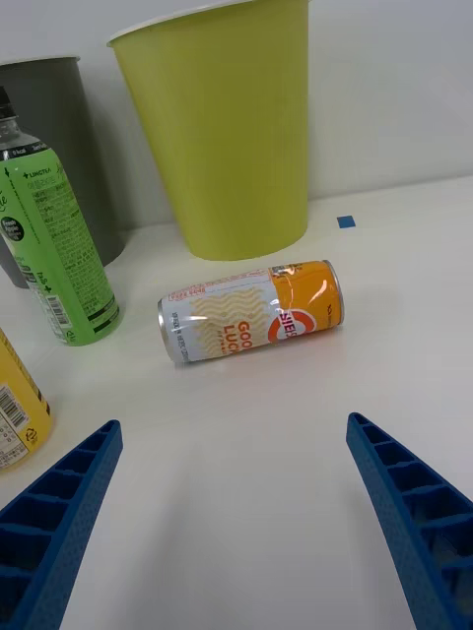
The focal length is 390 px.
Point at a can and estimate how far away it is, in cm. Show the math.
Location: (253, 309)
Edge pixels: (160, 333), (340, 289)
Apparent size = √((340 - 160)² + (333 - 289)²) = 185 px
True size ≈ 13.1 cm
Distance from the camera = focal length × true size / apparent size = 390 × 13.1 / 185 = 27.6 cm
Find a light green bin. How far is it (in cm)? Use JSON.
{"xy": [227, 124], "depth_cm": 35.4}
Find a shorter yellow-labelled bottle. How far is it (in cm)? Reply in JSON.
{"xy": [19, 405], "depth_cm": 23.4}
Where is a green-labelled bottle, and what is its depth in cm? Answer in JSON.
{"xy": [55, 247], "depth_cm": 30.0}
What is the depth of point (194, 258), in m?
0.469
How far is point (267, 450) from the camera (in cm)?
22.2
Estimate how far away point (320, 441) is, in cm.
22.0
